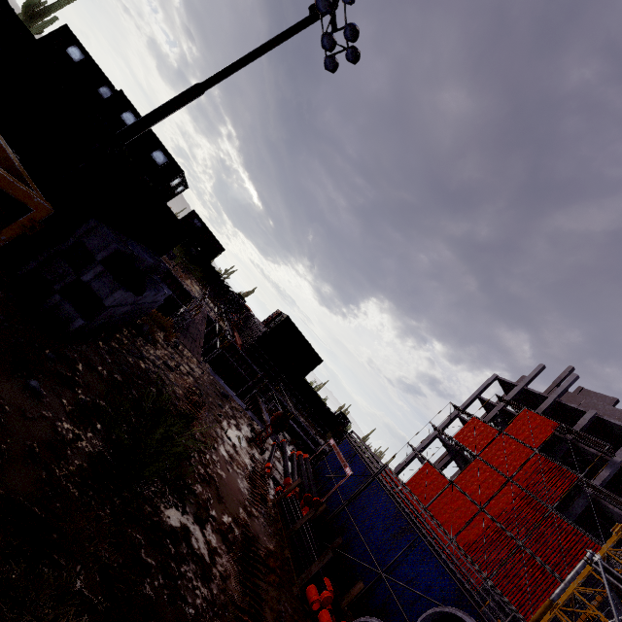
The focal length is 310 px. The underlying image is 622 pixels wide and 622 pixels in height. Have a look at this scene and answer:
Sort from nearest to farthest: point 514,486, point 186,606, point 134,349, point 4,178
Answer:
point 4,178
point 186,606
point 134,349
point 514,486

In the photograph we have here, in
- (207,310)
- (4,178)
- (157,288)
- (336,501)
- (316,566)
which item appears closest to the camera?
(4,178)

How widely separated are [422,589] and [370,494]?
244cm

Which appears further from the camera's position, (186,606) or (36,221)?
(186,606)

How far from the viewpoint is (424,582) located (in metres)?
6.05

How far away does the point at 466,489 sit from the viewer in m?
32.0

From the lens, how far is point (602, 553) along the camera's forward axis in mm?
15070

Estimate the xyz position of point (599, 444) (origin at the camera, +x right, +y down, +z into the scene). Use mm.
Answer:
(26972, 12508, 29109)

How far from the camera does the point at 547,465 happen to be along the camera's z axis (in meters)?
29.5

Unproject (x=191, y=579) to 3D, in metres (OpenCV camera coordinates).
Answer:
(-1.43, 3.22, 3.73)

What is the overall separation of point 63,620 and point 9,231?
3226mm

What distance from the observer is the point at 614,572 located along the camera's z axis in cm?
474

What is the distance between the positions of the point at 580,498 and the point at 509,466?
5.48m

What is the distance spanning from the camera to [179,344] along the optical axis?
10328 mm

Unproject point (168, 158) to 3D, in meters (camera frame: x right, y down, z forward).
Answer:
(-10.10, -10.79, 22.06)

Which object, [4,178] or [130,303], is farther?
[130,303]

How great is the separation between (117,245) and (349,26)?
37.0ft

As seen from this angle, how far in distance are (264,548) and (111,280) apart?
5.60 meters

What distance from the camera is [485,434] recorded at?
35.6 meters

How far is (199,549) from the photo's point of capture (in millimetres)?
4332

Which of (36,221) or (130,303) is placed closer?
(36,221)

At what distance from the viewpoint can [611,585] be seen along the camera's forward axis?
17.3 ft

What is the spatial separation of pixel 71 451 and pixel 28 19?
121 feet
